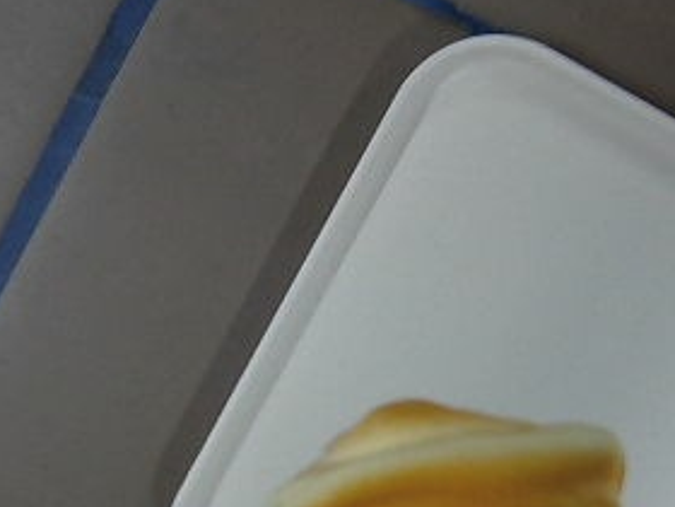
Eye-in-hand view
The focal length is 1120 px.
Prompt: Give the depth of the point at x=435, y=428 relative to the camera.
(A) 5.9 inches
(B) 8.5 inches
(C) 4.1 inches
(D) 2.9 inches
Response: A

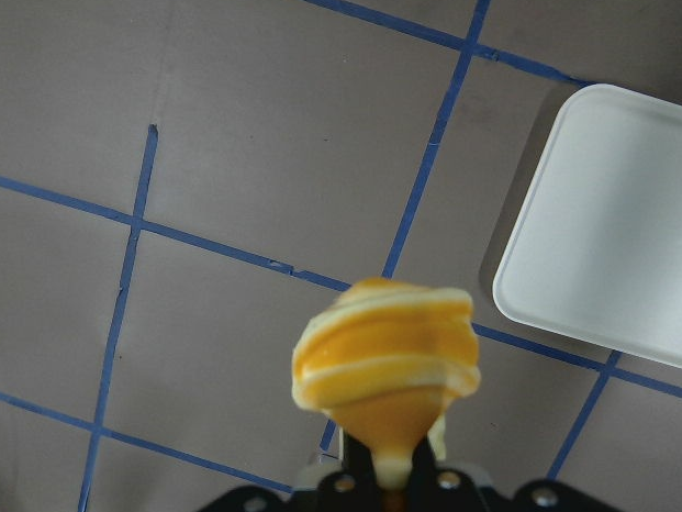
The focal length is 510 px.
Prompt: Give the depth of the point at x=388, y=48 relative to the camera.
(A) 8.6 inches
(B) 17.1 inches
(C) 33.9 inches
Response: B

